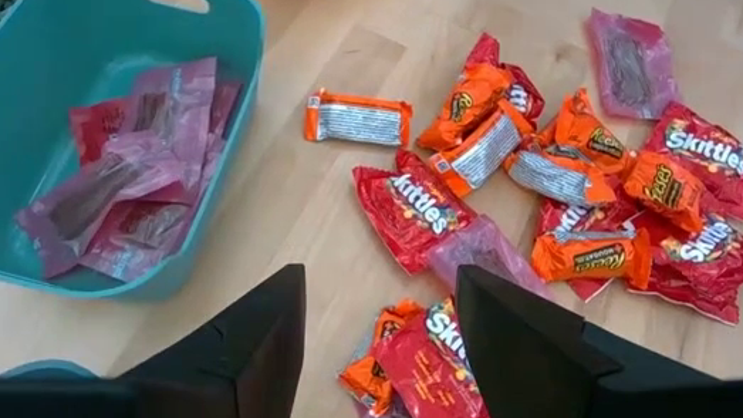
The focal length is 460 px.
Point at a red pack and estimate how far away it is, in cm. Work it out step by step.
Position in the image: (415, 211)
Endpoints: (366, 166), (439, 240)
Apparent span = sqrt((439 - 366)^2 + (240 - 166)^2) = 104 px
Actual span: about 7.0 cm
Depth = focal length * actual span / apparent span = 460 * 7.0 / 104 = 31.0 cm
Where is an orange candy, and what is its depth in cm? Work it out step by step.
Position in the image: (607, 255)
Endpoints: (532, 258), (651, 258)
Apparent span = 651 - 532 = 119 px
Actual span: about 7.3 cm
Depth = focal length * actual span / apparent span = 460 * 7.3 / 119 = 28.2 cm
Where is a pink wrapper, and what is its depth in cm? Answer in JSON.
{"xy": [630, 46], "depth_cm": 39.2}
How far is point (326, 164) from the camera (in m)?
0.332
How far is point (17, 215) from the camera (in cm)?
29.1
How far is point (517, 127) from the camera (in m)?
0.339
